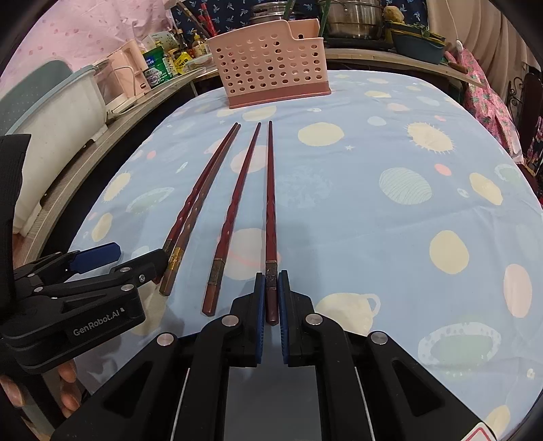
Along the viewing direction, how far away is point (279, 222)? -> 15.7cm
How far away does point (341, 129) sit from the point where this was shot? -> 21.6cm
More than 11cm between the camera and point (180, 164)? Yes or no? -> Yes
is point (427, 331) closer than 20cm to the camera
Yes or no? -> Yes
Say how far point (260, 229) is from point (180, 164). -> 16.8cm
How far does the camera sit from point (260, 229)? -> 15.7cm
